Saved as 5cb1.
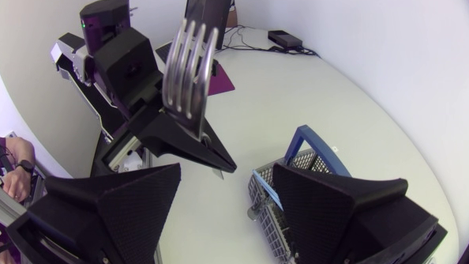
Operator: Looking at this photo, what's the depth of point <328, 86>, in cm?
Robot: 68.2 centimeters
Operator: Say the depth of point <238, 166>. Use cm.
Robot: 44.9 centimeters
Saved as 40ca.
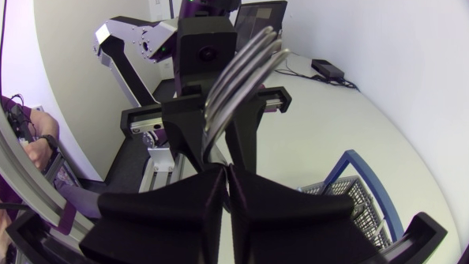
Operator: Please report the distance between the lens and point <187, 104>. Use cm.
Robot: 13.8 centimeters
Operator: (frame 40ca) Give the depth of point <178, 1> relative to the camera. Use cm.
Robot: 201.7 centimeters
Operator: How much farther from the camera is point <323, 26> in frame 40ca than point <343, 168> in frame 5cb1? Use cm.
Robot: 87.4 centimeters
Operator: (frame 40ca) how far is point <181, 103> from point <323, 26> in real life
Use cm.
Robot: 138.8 centimeters
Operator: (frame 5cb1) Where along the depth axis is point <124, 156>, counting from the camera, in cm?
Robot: 14.2 centimeters
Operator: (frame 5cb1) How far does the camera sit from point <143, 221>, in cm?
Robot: 6.3 centimeters
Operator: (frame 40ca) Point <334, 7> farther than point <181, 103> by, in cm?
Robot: 70.3 centimeters
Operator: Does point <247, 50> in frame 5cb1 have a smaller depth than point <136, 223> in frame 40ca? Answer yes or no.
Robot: no
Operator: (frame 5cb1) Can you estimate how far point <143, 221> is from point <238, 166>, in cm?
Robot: 39.3 centimeters
